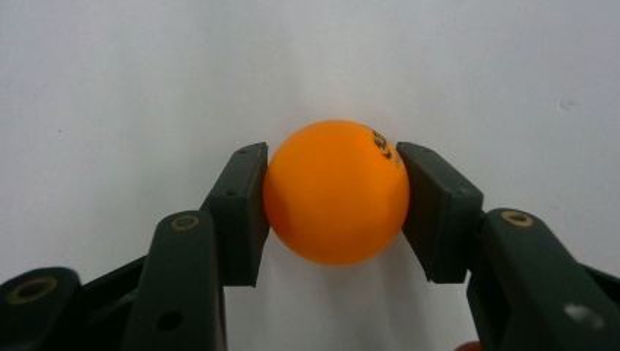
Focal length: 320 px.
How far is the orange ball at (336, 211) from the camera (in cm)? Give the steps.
Physical span ≈ 3.8 cm
Edge pixels: (336, 120), (336, 263)
Apparent span = 263 − 120 = 143 px
Distance from the camera = focal length × physical span ÷ apparent span = 320 × 3.8 ÷ 143 = 8.5 cm
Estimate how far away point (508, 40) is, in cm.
11.1
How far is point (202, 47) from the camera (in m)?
0.12
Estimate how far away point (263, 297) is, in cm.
10.9
